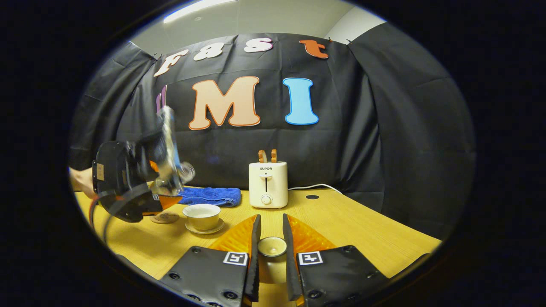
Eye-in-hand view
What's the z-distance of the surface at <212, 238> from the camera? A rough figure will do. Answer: I'd estimate 233 millimetres.
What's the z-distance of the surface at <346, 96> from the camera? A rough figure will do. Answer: I'd estimate 606 millimetres.
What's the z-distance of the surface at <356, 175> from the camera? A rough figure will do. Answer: I'd estimate 622 millimetres.
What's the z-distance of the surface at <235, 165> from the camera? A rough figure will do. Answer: I'd estimate 662 millimetres.
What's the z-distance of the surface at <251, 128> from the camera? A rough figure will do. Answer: I'd estimate 642 millimetres.
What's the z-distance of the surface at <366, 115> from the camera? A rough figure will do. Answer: I'd estimate 565 millimetres.
